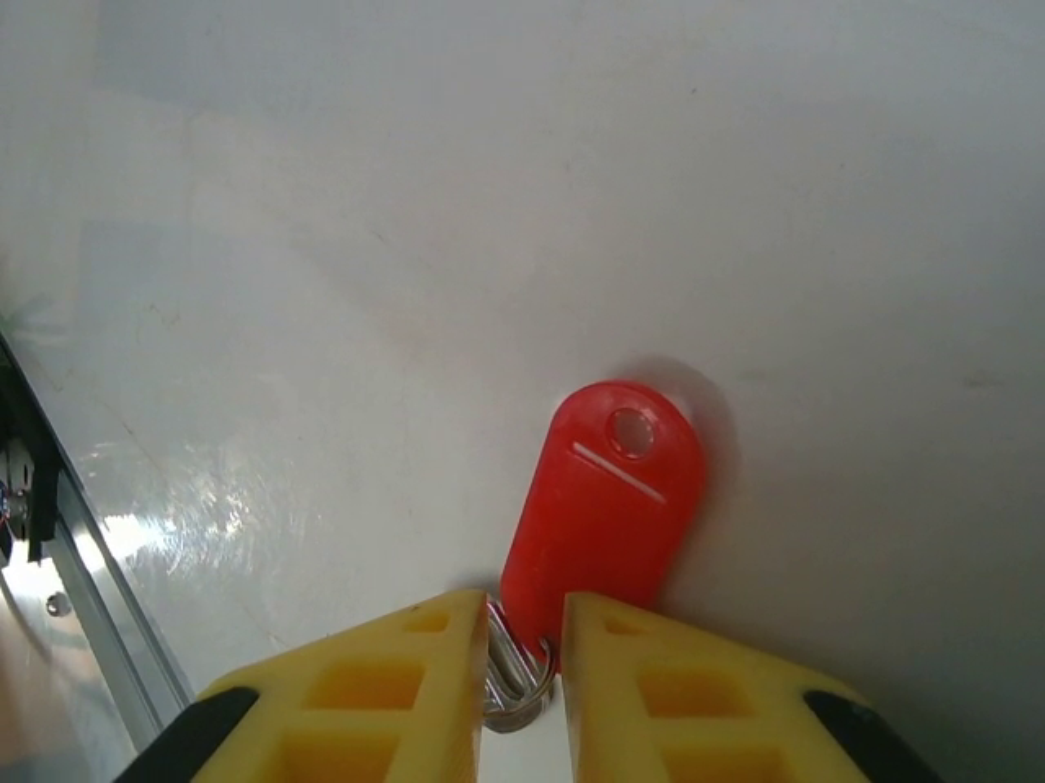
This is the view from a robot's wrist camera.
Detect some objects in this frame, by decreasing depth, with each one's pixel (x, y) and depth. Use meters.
1. metal key ring: [518, 694], 0.104 m
2. red plastic key tag: [618, 485], 0.084 m

